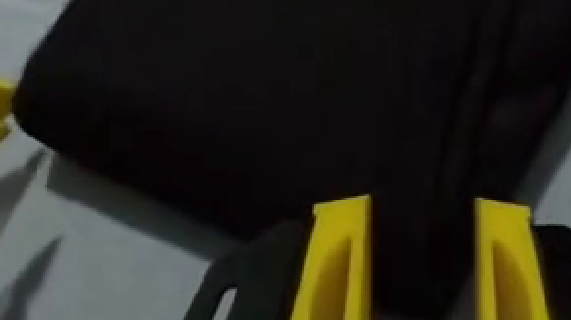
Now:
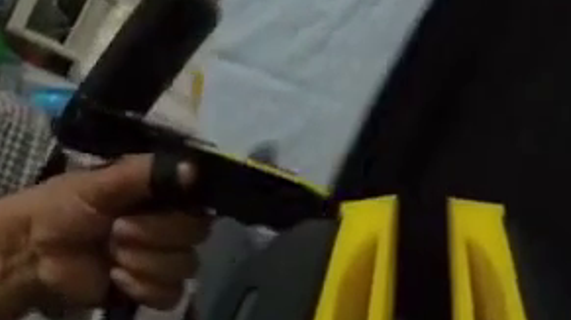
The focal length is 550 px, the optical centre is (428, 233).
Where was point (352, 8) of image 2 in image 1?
out of view
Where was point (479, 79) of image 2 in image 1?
out of view
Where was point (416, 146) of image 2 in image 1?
[97, 29]
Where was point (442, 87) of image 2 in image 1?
out of view
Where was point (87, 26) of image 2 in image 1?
out of view
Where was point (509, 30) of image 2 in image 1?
out of view
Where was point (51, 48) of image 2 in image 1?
out of view
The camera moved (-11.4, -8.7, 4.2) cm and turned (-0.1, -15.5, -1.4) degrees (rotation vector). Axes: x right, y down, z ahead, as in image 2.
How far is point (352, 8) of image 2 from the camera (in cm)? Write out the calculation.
Match in image 1: out of view, so can't triangulate
Depth ≈ 41.1 cm
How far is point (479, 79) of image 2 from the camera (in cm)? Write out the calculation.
Match in image 1: out of view, so can't triangulate
Depth ≈ 29.7 cm
